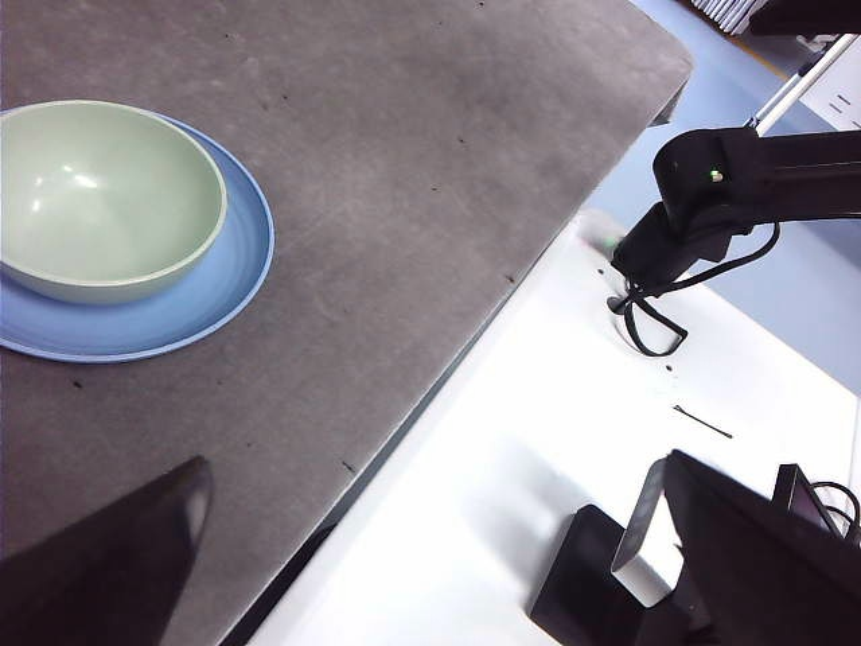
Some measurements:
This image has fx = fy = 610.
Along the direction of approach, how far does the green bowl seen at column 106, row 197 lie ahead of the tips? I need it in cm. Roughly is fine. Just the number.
30
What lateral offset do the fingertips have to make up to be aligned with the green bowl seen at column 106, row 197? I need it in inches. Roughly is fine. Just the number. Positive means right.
-9
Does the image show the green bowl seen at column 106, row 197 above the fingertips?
yes
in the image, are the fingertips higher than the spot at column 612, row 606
yes
